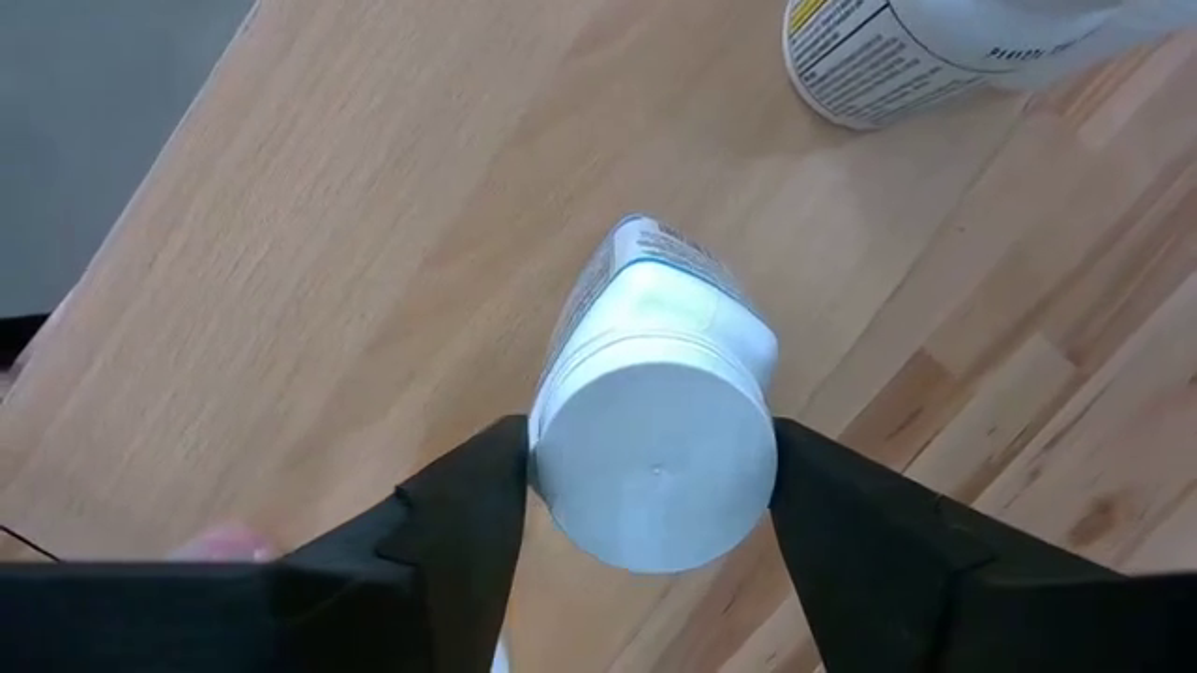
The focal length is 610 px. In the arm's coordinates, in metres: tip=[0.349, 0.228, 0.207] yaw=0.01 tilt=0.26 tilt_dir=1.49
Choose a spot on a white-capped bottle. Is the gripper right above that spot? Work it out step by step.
White-capped bottle: pixel (649, 423)
Spot straight below the gripper: (658, 447)
Offset right in the picture ~ -0.003 m
Offset up in the picture ~ 0.009 m
Picture right, in the arm's axes = (cos(yaw), sin(yaw)) = (cos(0.01), sin(0.01)) = (1.000, 0.010)
Picture up, in the arm's axes = (-sin(yaw), cos(yaw)) = (-0.010, 1.000)
Move = offset right * picture right + offset up * picture up = -0.003 * (1.000, 0.010) + 0.009 * (-0.010, 1.000) = (-0.003, 0.009) m
New position = tip + move = (0.349, 0.228) + (-0.003, 0.009) = (0.346, 0.237) m
Distance to move = sqrt((-0.003)**2 + 0.009**2) = 0.009 m
Lined up (within 0.02 m)? 0.009 < 0.02, so yes
